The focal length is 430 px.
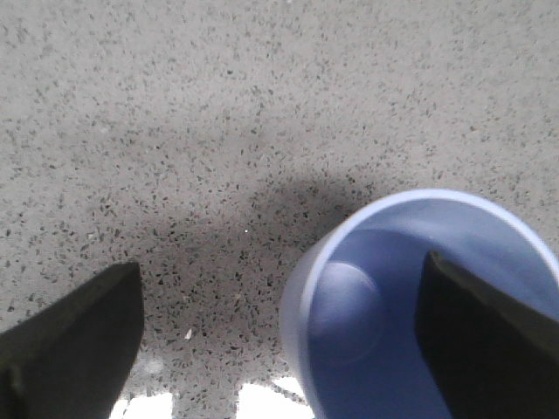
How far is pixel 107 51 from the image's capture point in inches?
8.90

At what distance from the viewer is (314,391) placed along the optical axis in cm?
10.4

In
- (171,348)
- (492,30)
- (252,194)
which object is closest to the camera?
(171,348)

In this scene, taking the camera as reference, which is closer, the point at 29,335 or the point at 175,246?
the point at 29,335

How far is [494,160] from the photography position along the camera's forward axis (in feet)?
0.80

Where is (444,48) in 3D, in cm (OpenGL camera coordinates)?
(9.7, 8.4, -25.6)

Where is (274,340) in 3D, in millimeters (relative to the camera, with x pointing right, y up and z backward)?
(-3, -72, -206)

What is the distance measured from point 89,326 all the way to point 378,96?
0.20m

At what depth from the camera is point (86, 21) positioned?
0.748 feet

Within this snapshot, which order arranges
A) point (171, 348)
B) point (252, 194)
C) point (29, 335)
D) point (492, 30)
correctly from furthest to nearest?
1. point (492, 30)
2. point (252, 194)
3. point (171, 348)
4. point (29, 335)

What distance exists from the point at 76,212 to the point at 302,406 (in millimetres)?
140

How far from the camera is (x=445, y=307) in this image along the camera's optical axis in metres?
0.10

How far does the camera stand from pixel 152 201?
0.21 meters

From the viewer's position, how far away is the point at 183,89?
0.23 meters

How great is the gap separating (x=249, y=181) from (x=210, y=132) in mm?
33

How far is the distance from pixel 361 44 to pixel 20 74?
0.18m

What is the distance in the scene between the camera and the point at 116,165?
0.699 ft

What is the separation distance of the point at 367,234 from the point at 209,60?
12.7cm

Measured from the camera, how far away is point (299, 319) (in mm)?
107

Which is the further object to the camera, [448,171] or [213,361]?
[448,171]

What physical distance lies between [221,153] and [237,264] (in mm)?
58

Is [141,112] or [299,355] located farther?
[141,112]

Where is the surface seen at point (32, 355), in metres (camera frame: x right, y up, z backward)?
(-0.038, -0.025, -0.066)
